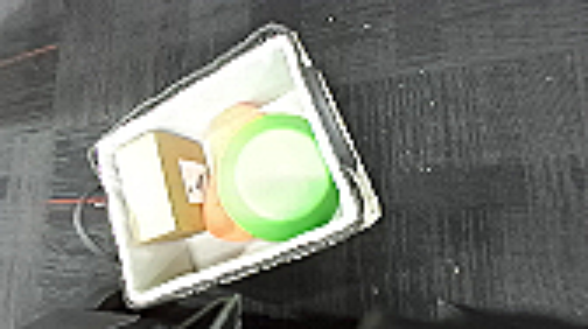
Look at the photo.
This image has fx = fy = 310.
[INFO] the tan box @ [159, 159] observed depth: 0.490 meters.
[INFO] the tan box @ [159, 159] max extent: 0.171 meters.
